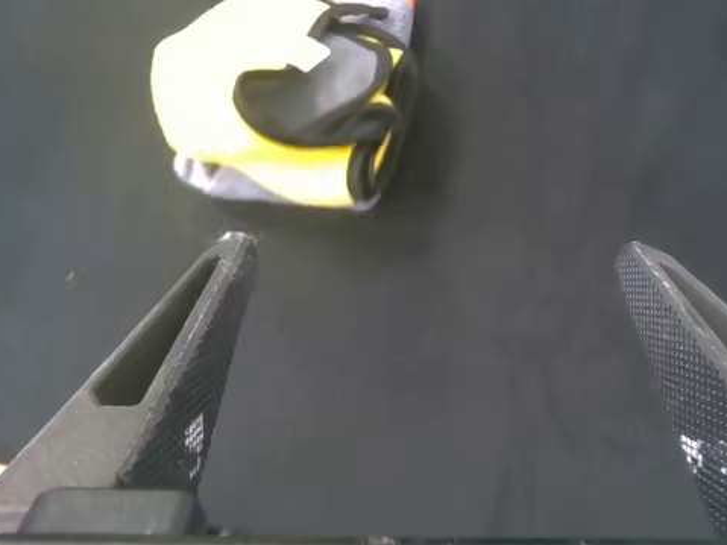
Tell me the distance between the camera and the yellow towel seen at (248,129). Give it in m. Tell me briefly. The yellow towel seen at (248,129) sits about 0.306 m away.
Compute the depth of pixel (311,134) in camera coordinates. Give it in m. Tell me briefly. It's 0.306 m away.
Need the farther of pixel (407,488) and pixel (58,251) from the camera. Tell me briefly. Pixel (58,251) is further.
